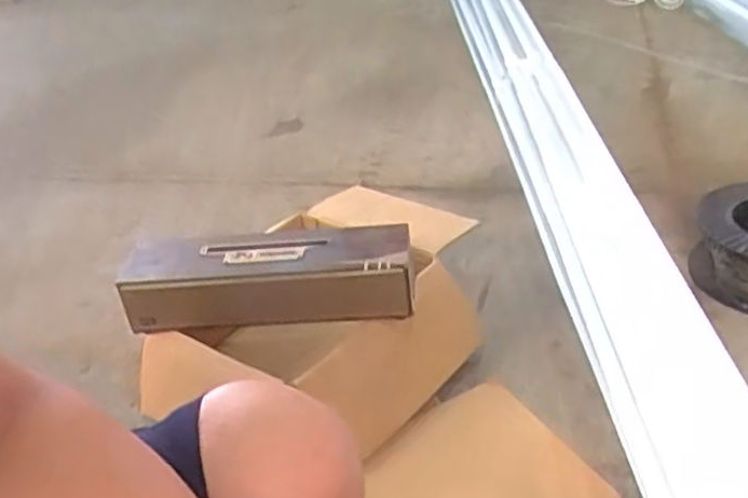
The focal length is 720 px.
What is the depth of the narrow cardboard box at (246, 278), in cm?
96.8
